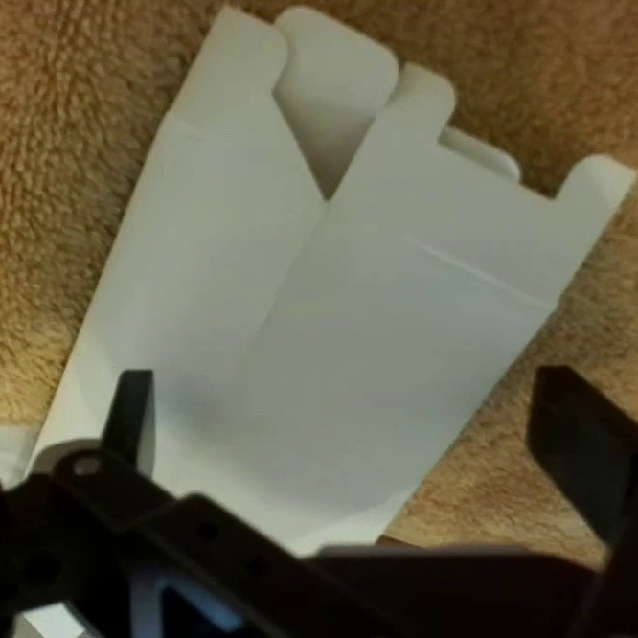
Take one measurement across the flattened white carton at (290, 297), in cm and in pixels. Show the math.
Actual size ≈ 8.7 cm
Edges: (125, 215), (486, 396)
Apparent size = √((486 − 125)² + (396 − 215)²) = 404 px
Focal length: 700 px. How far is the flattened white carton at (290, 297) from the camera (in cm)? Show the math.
Depth = focal length × actual size ÷ apparent size = 700 × 8.7 ÷ 404 = 15.1 cm
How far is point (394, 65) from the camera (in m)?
0.137
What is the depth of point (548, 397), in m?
0.149
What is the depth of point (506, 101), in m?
0.149
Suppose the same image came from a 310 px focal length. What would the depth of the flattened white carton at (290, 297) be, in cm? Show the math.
Depth = focal length × actual size ÷ apparent size = 310 × 8.7 ÷ 404 = 6.7 cm
